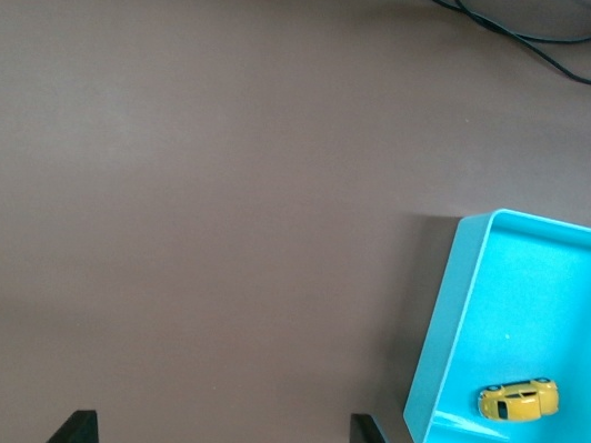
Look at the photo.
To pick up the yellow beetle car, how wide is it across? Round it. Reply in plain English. The width of the yellow beetle car is 5 cm.
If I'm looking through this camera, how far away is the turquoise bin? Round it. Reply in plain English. Measured from the camera, the turquoise bin is 49 cm away.
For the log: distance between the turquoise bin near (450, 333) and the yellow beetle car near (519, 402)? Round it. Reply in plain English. The segment joining the turquoise bin and the yellow beetle car has a length of 19 cm.
